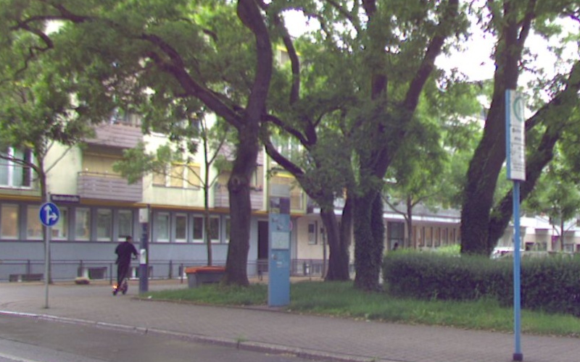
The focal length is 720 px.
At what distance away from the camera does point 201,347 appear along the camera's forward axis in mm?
11881

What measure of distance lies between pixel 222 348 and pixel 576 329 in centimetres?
570

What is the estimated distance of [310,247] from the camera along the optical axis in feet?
172

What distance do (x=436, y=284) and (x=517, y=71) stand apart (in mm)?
6826

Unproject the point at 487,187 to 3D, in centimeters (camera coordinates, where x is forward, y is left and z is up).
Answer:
(2083, -582, -18)

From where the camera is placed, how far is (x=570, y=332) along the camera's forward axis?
36.5 feet

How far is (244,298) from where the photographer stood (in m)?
17.9

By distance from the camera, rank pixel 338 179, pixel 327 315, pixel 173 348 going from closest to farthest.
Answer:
pixel 173 348 < pixel 327 315 < pixel 338 179

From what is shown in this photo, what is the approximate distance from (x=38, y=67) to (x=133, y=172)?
10.1 m

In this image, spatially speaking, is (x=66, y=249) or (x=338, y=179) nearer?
(x=338, y=179)

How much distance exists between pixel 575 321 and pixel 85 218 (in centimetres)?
3224

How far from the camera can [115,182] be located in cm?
3958

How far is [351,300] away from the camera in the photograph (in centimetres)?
1577

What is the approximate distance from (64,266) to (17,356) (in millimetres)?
22064

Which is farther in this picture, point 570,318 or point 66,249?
point 66,249

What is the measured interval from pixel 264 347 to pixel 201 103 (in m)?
14.1

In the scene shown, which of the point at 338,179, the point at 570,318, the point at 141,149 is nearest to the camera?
the point at 570,318

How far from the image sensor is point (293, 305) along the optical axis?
15.9 metres

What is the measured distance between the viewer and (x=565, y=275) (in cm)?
1398

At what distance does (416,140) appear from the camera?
62.2 feet

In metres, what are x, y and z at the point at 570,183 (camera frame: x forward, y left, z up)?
(19.54, -7.82, -0.05)

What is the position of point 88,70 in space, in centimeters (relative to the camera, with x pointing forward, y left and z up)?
(2471, 656, 349)

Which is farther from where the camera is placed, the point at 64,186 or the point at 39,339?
the point at 64,186
